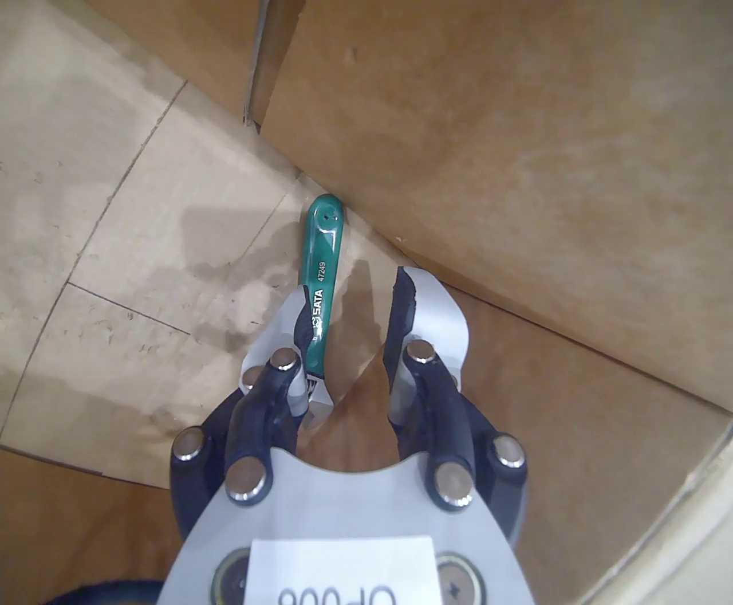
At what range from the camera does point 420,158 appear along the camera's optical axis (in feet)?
0.203

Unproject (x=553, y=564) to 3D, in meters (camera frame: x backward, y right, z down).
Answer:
(-0.082, 0.067, 0.093)

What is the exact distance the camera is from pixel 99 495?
0.482ft

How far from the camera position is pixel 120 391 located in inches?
5.84

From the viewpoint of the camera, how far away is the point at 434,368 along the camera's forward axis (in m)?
0.083

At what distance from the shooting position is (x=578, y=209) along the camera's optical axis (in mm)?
44

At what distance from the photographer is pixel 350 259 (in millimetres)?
176

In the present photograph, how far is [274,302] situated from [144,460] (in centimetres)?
13.2

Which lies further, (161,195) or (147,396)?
(147,396)

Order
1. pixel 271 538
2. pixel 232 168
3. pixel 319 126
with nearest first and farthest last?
1. pixel 271 538
2. pixel 319 126
3. pixel 232 168

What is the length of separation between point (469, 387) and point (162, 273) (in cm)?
16.7

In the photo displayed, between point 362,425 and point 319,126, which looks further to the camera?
point 362,425

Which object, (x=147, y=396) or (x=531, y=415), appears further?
(x=147, y=396)

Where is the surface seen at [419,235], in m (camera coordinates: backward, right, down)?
(-0.118, 0.026, -0.024)

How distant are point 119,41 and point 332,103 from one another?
4.73 inches

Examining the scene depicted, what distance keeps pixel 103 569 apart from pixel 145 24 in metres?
0.240

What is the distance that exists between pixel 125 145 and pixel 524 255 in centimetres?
16.5

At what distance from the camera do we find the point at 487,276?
0.107m

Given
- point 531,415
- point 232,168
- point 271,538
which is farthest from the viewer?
point 232,168

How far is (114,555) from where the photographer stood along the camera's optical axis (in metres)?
0.127

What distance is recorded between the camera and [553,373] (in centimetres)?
11.2

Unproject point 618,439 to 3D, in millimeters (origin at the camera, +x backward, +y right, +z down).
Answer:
(-86, 89, 51)

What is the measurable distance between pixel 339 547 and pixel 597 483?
9.5cm
